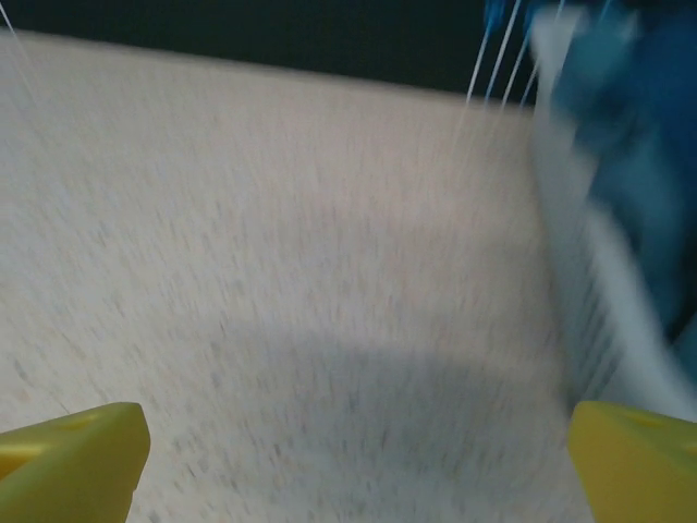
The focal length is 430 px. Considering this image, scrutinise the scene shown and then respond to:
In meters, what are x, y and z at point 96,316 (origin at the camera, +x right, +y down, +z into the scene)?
(-0.148, 0.029, 0.246)

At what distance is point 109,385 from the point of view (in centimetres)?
22.0

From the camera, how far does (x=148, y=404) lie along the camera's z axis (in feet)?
0.71

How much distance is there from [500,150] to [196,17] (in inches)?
12.89

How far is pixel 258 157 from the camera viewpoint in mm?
355

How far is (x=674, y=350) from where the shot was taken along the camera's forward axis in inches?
6.16

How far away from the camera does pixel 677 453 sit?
0.07m

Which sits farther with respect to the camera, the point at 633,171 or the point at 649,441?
the point at 633,171

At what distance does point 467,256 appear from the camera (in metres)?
0.30

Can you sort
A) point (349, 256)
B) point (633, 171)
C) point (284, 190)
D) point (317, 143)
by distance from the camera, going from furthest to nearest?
point (317, 143), point (284, 190), point (349, 256), point (633, 171)

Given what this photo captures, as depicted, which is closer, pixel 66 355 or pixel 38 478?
pixel 38 478

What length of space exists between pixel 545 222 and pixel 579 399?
14.4 centimetres

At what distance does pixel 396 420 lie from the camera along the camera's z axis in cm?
22.0

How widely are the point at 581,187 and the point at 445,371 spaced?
0.12 m

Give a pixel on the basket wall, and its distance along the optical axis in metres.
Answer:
(588,294), 0.203 metres

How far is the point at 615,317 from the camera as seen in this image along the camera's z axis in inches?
5.75

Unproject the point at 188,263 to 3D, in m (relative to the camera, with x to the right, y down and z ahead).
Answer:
(-0.105, -0.002, 0.277)

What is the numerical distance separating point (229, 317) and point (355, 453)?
4.19 inches
